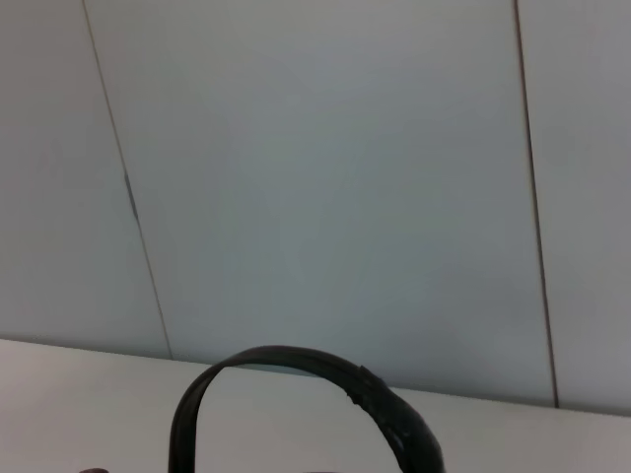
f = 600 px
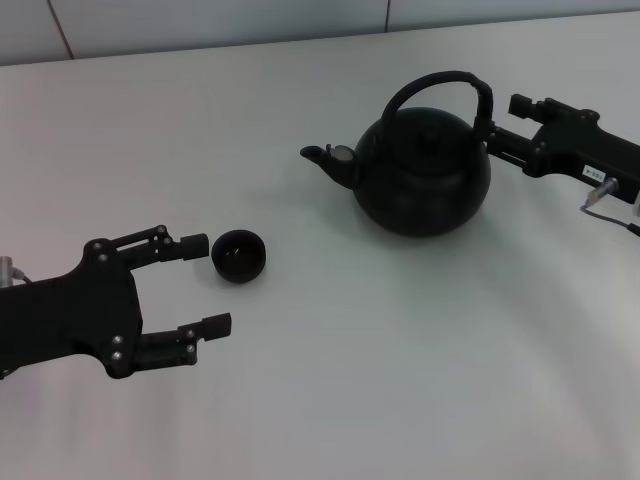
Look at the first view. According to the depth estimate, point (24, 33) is 25.0 in from the camera.
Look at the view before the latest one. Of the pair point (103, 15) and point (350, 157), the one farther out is point (103, 15).
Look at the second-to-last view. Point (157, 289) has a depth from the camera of 25.4 in.
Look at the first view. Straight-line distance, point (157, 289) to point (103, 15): 11.0 in.
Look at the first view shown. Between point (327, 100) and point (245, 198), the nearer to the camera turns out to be point (327, 100).
